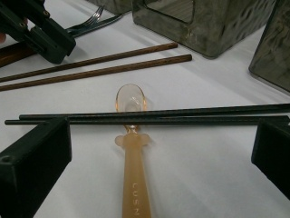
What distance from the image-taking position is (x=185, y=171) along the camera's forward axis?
144 mm

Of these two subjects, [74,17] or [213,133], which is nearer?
[213,133]

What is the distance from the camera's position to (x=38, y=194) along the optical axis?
65 mm

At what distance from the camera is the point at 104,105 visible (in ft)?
0.63

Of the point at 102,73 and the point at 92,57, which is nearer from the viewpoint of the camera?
the point at 102,73

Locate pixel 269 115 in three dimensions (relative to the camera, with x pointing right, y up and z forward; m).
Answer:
(0.107, -0.005, 0.170)

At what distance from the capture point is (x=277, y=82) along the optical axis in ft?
0.62

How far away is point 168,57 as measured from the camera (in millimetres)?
229

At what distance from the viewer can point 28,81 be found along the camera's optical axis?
22.8 cm

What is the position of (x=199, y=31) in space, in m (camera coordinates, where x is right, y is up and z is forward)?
(0.060, 0.084, 0.215)

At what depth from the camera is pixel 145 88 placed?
204 millimetres

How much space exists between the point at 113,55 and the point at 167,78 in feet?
0.25

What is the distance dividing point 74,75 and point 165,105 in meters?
0.11

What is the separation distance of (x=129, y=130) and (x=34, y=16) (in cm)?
17.7

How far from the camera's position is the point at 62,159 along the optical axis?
0.08 metres

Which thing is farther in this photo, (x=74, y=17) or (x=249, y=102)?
(x=74, y=17)

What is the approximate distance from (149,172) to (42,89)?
6.04 inches
